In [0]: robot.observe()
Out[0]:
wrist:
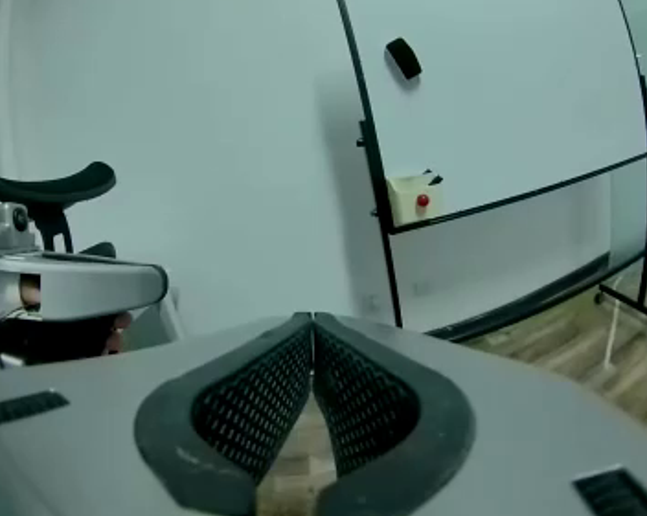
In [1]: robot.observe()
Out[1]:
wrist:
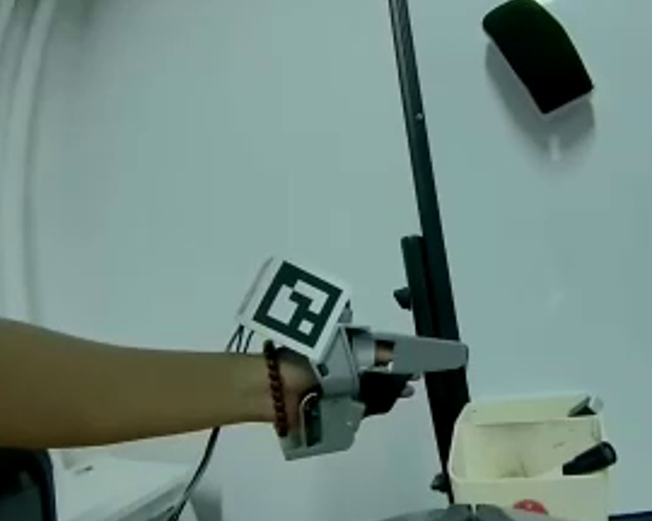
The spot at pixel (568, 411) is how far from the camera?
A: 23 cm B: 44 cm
A
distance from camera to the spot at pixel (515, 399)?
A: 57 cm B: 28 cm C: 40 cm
B
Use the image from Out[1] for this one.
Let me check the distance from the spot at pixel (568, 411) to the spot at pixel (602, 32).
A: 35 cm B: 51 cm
A
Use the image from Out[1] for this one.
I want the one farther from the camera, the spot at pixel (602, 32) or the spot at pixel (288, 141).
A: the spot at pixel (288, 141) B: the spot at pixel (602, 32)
A
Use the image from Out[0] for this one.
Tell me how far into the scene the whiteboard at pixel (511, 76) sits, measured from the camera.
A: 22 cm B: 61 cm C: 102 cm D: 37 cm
B
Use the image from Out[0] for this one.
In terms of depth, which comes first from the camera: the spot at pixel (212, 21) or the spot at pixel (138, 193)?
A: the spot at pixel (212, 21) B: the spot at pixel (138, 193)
A
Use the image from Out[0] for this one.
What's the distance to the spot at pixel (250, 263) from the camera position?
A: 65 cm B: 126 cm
B
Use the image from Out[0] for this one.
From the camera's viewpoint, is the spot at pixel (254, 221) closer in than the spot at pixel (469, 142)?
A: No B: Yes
A
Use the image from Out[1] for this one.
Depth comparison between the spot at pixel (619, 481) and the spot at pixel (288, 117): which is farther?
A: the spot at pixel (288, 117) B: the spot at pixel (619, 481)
A
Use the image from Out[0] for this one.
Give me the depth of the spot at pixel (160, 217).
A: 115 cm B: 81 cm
A
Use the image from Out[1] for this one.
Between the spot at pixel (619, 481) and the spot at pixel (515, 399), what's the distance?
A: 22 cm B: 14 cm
B
